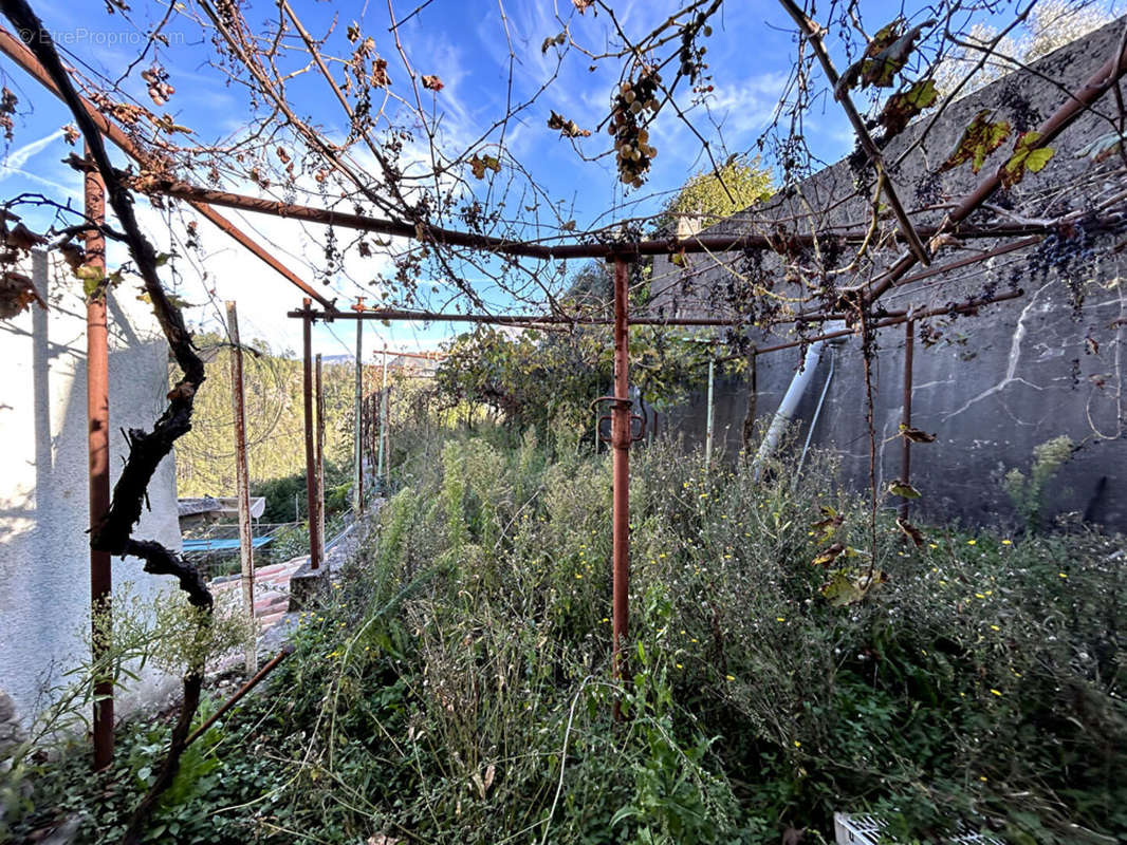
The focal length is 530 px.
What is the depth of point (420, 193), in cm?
196.0
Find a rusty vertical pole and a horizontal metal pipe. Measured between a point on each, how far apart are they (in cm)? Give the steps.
Rusty vertical pole: at (98, 466), depth ~ 200.2 cm
Horizontal metal pipe: at (555, 249), depth ~ 208.0 cm
Offset in the image plane ~ 193.6 cm
Depth offset = 208.0 - 200.2 = 7.8 cm
Total distance = sqrt(offset in the image plane**2 + depth offset**2) = sqrt(193.6**2 + 7.8**2) = 193.8 cm
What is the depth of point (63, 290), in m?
2.174
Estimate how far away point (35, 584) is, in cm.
208.7
